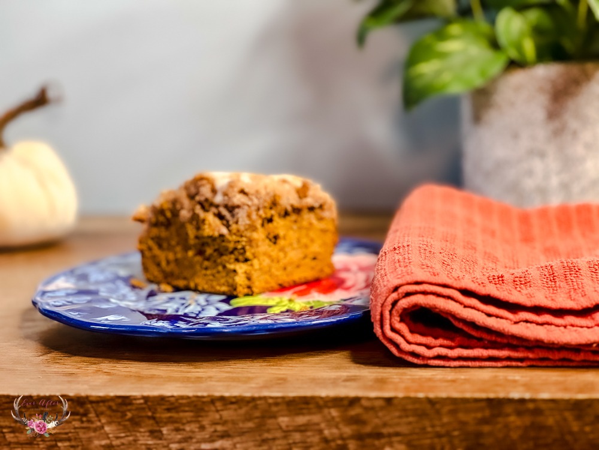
Which would the camera see as farther away: the golden brown cake near (x=239, y=233) or the green leaf near (x=451, y=61)? Answer: The green leaf is more distant.
Give your best guess for how wide the golden brown cake near (x=239, y=233) is. Answer: Just about 2.2 inches.
What's the end-to-end length of the blue floral plate near (x=203, y=310)? Answer: I make the blue floral plate near (x=203, y=310) about 5.7 inches.
